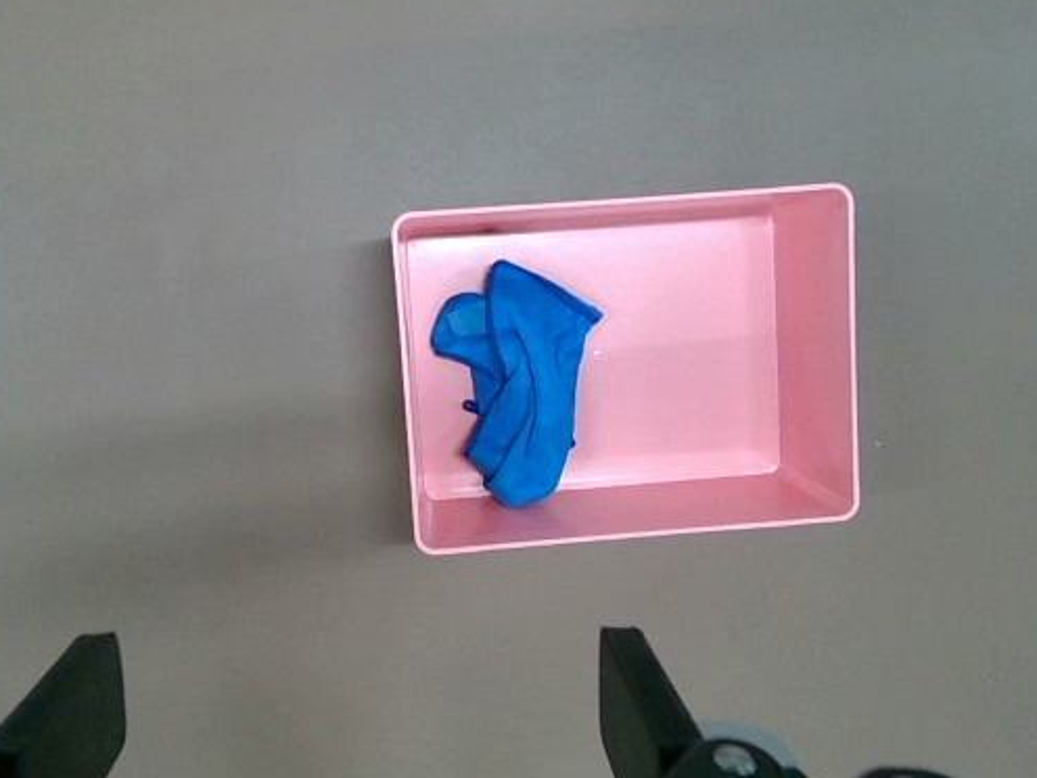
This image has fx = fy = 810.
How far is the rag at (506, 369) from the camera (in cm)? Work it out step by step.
True size ≈ 17.3 cm
Edges: (483, 483), (528, 270)
Apparent size = √((528 − 483)² + (483 − 270)²) = 218 px
Depth = focal length × true size / apparent size = 810 × 17.3 / 218 = 64.3 cm
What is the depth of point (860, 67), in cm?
63.9
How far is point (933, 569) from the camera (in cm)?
68.4
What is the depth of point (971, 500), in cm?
67.8
